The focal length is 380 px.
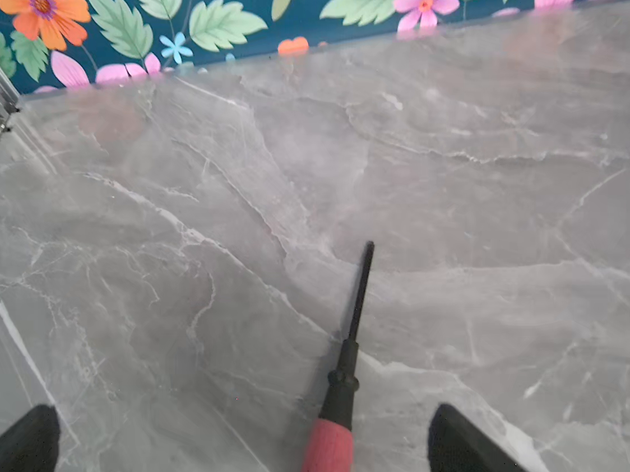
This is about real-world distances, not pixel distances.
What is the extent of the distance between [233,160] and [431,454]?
0.832 feet

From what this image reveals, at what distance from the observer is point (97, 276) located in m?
0.26

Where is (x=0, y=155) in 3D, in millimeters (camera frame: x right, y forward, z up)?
(-316, 324, 75)

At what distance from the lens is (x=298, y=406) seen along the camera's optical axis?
0.704 ft

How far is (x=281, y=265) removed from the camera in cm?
25.8

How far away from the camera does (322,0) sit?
0.37 meters

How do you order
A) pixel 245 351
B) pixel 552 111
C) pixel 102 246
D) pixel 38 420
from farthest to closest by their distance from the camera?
pixel 552 111 → pixel 102 246 → pixel 245 351 → pixel 38 420

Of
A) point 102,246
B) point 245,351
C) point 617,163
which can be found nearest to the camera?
point 245,351

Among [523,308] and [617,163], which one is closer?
[523,308]

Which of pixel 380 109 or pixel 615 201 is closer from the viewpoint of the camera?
pixel 615 201

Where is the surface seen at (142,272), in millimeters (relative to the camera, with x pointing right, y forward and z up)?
(-126, 257, -25)

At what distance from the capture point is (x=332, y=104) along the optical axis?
1.111 ft

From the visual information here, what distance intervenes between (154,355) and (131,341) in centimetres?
2.0

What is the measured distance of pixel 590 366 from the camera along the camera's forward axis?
0.23m

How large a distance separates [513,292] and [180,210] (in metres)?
0.23

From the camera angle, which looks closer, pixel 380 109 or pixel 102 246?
pixel 102 246

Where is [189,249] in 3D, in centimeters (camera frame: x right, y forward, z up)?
(-9.4, 26.5, -0.9)

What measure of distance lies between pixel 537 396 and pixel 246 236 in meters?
0.18

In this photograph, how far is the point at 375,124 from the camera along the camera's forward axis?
1.059 ft

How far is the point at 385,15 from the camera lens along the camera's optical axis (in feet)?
1.30

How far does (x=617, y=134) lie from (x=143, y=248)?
352mm

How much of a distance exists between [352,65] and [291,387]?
281 millimetres

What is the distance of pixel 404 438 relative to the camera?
0.21 meters
